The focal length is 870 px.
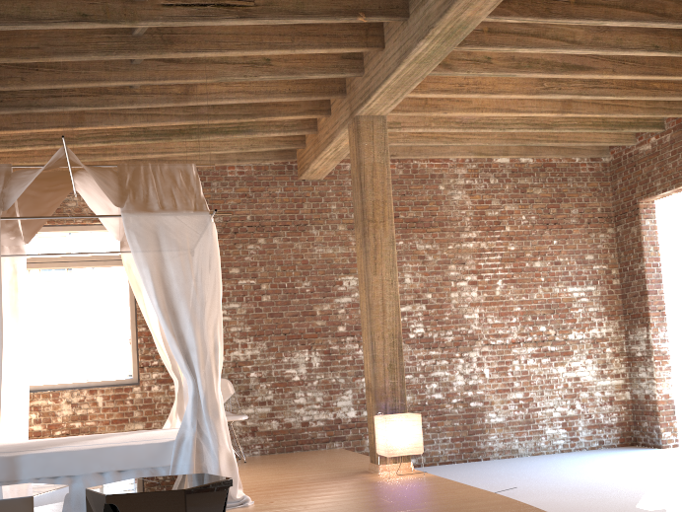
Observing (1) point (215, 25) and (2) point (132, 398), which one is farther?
(2) point (132, 398)

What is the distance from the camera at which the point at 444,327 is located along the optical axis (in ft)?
34.3

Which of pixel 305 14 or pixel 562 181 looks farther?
pixel 562 181

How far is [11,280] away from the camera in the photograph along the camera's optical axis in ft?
25.1

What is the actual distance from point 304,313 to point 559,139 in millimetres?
3678

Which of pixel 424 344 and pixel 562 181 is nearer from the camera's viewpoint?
pixel 424 344

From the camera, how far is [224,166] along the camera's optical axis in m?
10.0

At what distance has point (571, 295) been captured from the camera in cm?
1092

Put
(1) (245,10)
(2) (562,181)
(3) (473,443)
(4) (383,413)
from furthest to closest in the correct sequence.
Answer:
(2) (562,181) → (3) (473,443) → (4) (383,413) → (1) (245,10)

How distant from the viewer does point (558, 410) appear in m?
10.7

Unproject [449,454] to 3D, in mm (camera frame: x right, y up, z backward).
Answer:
(1305, -2353, -10238)

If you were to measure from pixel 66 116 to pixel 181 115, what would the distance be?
1028mm

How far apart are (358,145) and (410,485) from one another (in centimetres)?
298

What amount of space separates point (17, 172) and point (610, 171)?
7.49m

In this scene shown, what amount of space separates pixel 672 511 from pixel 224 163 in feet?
19.8

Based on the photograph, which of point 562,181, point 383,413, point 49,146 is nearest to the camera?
point 383,413

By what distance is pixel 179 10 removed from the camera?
5.86 metres

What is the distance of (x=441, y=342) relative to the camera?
34.2 ft

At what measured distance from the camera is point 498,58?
7744mm

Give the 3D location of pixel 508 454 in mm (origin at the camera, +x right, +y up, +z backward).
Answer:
(2031, -2395, -10420)

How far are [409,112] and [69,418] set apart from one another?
4800mm

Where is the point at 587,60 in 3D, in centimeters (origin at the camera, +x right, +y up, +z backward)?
(223, 177, -797)

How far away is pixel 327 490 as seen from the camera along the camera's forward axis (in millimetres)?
6508
